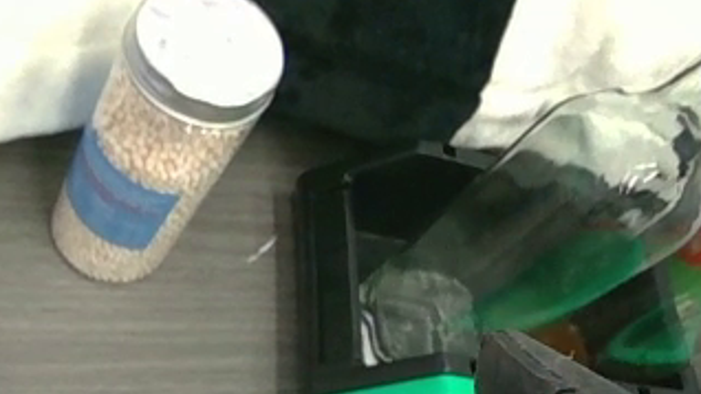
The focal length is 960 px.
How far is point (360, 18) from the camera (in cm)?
42.4
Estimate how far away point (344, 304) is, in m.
0.430
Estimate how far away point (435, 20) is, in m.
0.431
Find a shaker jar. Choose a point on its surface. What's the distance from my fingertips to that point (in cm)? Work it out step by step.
Where the fingertips would meet: pixel (210, 338), depth ≈ 14.9 cm
Shaker jar: pixel (190, 84), depth ≈ 32.9 cm
Forward = object depth - fingertip depth = 32.9 - 14.9 = 18.0 cm
Right of the fingertips ≈ -1.0 cm
Down from the fingertips ≈ -6.6 cm
Distance = √(forward² + right² + down²) = √(18.0² + (-1.0)² + (-6.6)²) = 19.2 cm
